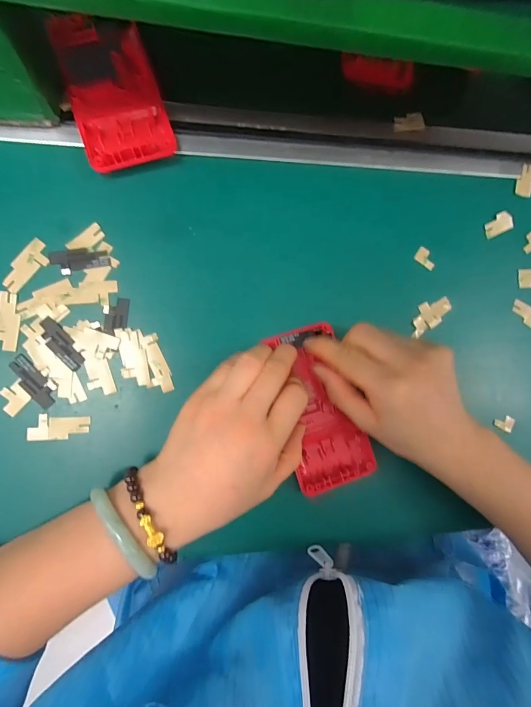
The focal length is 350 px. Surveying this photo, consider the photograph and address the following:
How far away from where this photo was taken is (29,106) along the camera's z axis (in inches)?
9.12

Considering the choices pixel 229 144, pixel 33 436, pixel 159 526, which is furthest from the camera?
pixel 229 144

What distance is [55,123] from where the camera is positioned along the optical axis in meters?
0.25

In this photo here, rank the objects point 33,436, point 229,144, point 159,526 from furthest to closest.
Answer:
point 229,144 > point 33,436 > point 159,526

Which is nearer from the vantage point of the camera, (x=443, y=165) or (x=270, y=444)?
(x=270, y=444)

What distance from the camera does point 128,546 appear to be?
19.9cm

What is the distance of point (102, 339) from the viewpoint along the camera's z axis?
0.25m

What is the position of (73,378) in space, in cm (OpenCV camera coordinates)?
(-13.7, 1.8, 25.1)

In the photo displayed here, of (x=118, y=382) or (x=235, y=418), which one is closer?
(x=235, y=418)

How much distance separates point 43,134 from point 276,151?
0.570ft

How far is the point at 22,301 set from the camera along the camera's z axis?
0.812 ft

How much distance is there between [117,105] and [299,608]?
0.35 m

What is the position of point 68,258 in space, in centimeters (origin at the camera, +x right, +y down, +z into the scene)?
(-14.1, -6.8, 25.3)

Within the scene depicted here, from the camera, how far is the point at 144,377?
0.26 meters

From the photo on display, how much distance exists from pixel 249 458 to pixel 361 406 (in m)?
0.09

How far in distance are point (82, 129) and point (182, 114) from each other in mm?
72

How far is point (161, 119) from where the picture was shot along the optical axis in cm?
25.9

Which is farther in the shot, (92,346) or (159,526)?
(92,346)

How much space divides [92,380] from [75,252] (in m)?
0.09

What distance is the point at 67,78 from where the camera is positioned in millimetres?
253

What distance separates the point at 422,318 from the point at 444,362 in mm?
66

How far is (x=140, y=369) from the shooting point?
10.15 inches

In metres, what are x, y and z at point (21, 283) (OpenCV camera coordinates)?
(-0.172, -0.049, 0.250)
